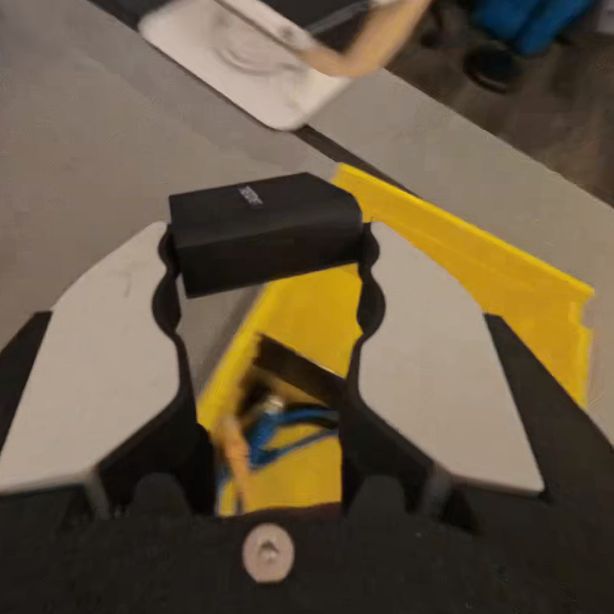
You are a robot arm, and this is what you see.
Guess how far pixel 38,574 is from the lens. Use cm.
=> 4.9
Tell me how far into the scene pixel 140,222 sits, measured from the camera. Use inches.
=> 14.6
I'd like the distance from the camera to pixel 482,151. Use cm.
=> 51.7
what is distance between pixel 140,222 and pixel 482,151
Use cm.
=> 40.7
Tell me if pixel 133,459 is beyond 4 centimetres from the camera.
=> Yep
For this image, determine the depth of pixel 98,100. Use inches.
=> 15.9
